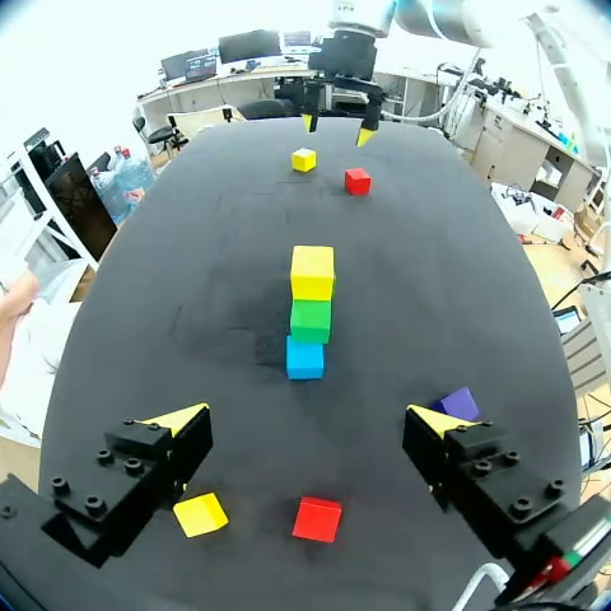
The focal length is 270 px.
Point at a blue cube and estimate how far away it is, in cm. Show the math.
Location: (303, 357)
Endpoints: (287, 357), (322, 357)
Apparent size = 322 - 287 = 35 px
Physical size ≈ 2.9 cm
Depth = focal length * physical size / apparent size = 270 * 2.9 / 35 = 22.4 cm
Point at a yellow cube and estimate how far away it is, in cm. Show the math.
Location: (312, 261)
Endpoints: (312, 246), (312, 299)
Apparent size = 299 - 246 = 53 px
Physical size ≈ 4.1 cm
Depth = focal length * physical size / apparent size = 270 * 4.1 / 53 = 20.9 cm
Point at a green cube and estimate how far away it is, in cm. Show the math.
Location: (309, 315)
Endpoints: (290, 322), (330, 322)
Apparent size = 330 - 290 = 40 px
Physical size ≈ 3.0 cm
Depth = focal length * physical size / apparent size = 270 * 3.0 / 40 = 20.2 cm
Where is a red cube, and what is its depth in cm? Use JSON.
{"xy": [317, 516], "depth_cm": 15.2}
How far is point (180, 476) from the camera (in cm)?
7.0
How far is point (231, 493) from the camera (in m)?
0.183
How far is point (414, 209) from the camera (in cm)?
36.4
